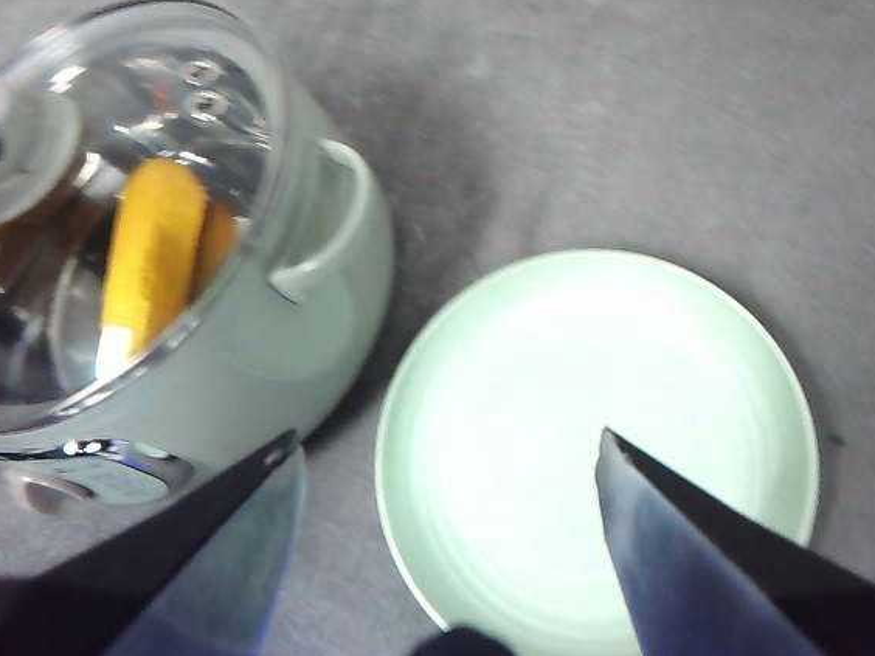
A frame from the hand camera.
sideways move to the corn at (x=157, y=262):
Left 159 mm.
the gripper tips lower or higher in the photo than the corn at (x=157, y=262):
Lower.
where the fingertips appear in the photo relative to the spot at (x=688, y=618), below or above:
Above.
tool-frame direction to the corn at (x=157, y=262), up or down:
Down.
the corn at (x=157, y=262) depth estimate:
381 mm.
